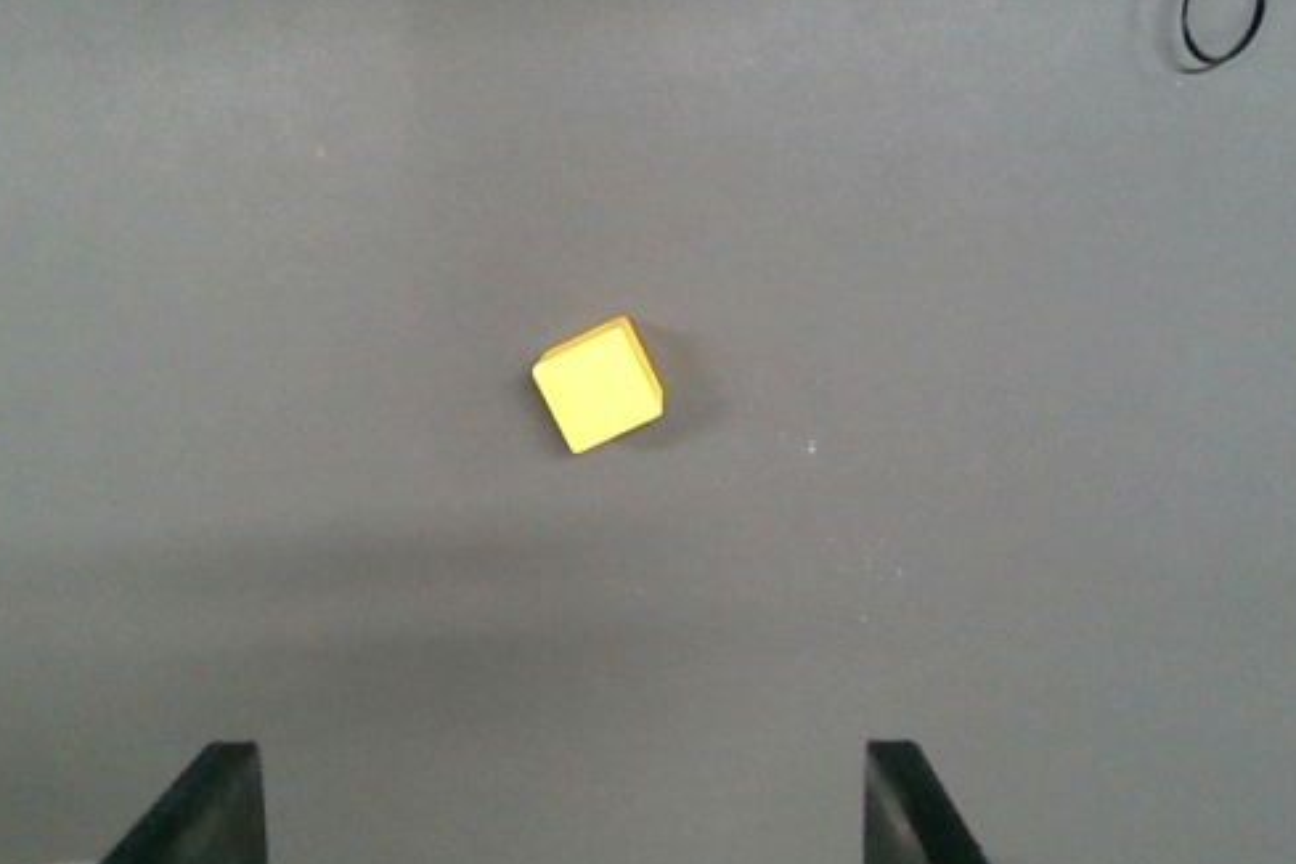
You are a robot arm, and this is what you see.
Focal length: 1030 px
Width across the small yellow block at 600,385, please. [cm] 5.7 cm
What depth would a depth sensor at the camera report for the small yellow block at 600,385 in cm? 51.5 cm
